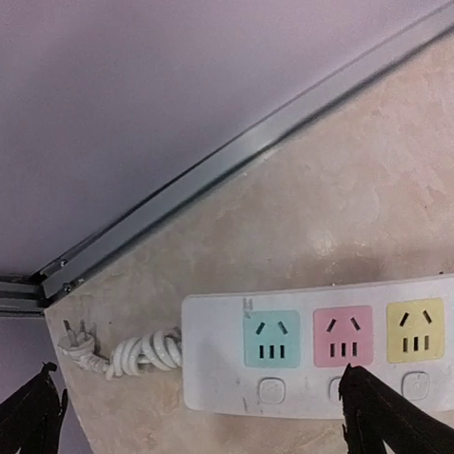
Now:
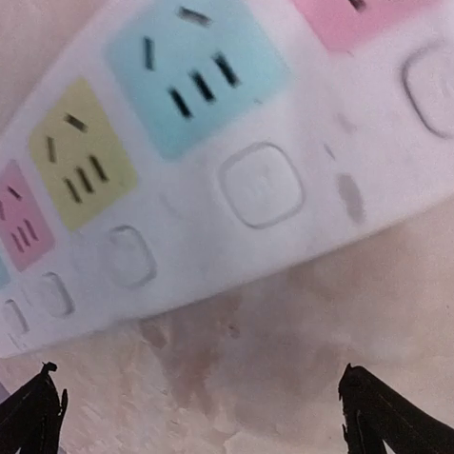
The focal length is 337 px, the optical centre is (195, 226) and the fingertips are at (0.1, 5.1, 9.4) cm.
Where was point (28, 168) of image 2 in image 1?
[379, 318]
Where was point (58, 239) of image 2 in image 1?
[375, 362]
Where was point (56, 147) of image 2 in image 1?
[407, 319]
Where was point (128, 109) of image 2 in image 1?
out of view
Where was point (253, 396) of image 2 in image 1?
out of view
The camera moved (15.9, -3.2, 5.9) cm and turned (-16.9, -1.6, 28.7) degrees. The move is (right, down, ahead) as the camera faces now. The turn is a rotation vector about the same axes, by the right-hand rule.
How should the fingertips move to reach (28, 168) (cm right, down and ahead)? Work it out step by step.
Match in image 1: (379, 318)
Lens distortion: too large to triangulate
Estimated depth ≈ 9.8 cm
Right of the camera ≈ -5.4 cm
Down from the camera ≈ -1.8 cm
Offset = (right, down, depth) - fingertips = (-5.4, -1.8, 9.8) - (0.1, 5.1, 9.4) = (-5.5, -6.9, 0.4) cm
Between the fingers? no
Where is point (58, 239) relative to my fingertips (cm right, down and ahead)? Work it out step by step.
Match in image 1: (375, 362)
Lens distortion: too large to triangulate
Estimated depth ≈ 10.1 cm
Right of the camera ≈ -4.3 cm
Down from the camera ≈ 0.4 cm
Offset = (right, down, depth) - fingertips = (-4.3, 0.4, 10.1) - (0.1, 5.1, 9.4) = (-4.4, -4.7, 0.7) cm
Between the fingers? no
